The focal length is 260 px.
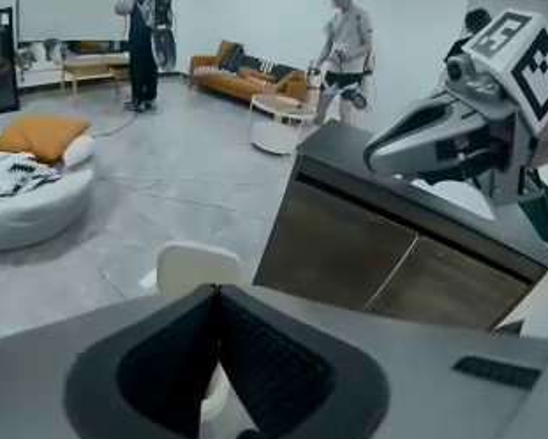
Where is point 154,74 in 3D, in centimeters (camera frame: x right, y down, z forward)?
(-123.0, -149.5, 229.8)

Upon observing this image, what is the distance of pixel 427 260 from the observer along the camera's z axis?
2.398 feet

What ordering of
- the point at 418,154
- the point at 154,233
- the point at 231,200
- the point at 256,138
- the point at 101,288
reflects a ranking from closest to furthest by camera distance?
the point at 418,154 < the point at 101,288 < the point at 154,233 < the point at 231,200 < the point at 256,138

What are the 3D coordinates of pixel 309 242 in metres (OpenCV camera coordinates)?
(0.110, 0.073, 0.858)

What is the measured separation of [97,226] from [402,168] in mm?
1409

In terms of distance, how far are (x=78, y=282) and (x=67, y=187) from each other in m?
0.444

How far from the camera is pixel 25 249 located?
0.925m

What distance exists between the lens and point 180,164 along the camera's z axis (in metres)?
1.884

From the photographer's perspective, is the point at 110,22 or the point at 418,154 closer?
the point at 418,154

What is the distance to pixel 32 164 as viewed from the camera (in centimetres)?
93.4

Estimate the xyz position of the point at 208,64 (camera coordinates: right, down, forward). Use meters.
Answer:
(-0.925, -2.320, 3.441)

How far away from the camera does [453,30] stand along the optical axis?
2.442 meters

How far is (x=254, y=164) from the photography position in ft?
7.226

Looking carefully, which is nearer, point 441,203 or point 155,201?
point 441,203

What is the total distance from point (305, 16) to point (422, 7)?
58.50 inches

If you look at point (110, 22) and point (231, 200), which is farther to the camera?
point (110, 22)

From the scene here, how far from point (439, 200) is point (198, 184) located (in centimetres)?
145.4

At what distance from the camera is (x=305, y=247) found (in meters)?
0.874

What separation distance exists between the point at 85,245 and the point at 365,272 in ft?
3.916

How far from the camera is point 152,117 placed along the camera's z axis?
2.428 meters

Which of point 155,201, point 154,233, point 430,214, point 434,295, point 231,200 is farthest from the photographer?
point 231,200

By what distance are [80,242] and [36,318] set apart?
1.419ft

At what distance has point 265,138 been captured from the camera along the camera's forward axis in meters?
2.397
